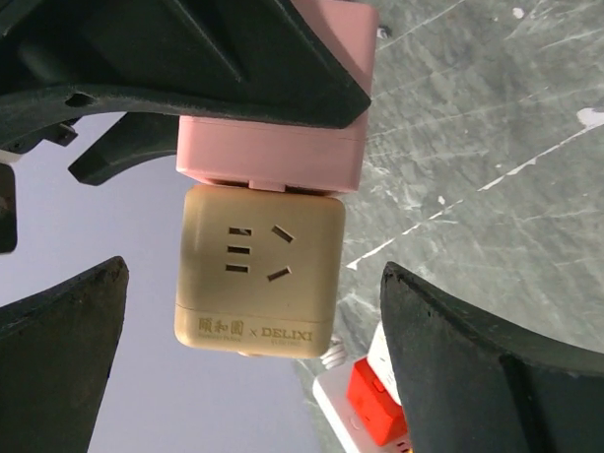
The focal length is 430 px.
### If this scene were split into depth-ordered layers for compositing, would the layer for the red cube adapter at [262, 157] sit below the layer for the white power strip at [332, 381]?
No

### To make the white power strip at [332, 381] as far from the camera as the red cube adapter at [262, 157], which way would the white power strip at [332, 381] need to move, away from the camera or toward the camera?
Toward the camera

